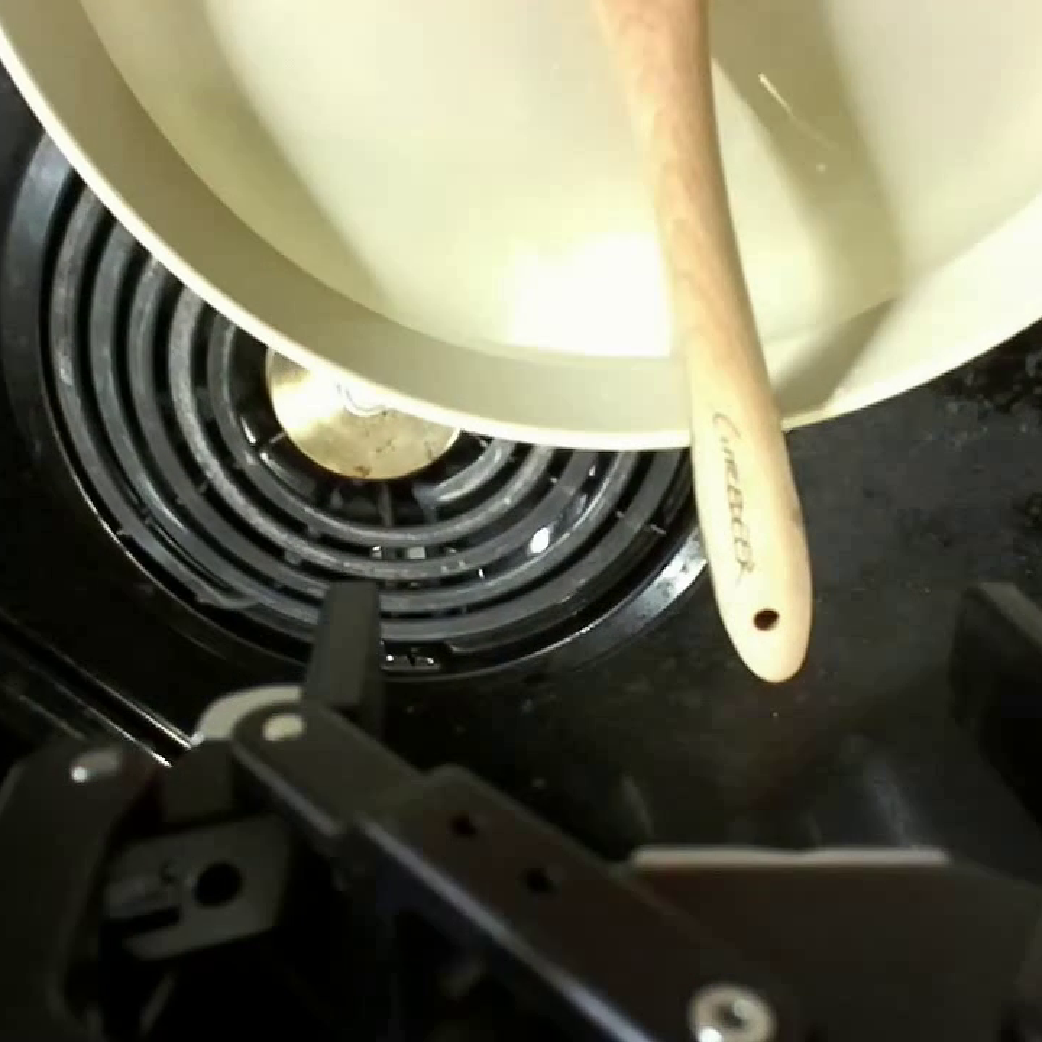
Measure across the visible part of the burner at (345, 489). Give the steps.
Actual size ≈ 21.9 cm
Opposite edges: (5, 322), (637, 632)
Apparent size = √((637 − 5)² + (632 − 322)²) = 704 px
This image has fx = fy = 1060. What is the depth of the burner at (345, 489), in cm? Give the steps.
Depth = focal length × actual size / apparent size = 1060 × 21.9 / 704 = 33.0 cm
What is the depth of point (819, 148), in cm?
26.0
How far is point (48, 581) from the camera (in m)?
0.364
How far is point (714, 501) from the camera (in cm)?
20.3
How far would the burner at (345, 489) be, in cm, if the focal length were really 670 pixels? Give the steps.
Depth = focal length × actual size / apparent size = 670 × 21.9 / 704 = 20.8 cm
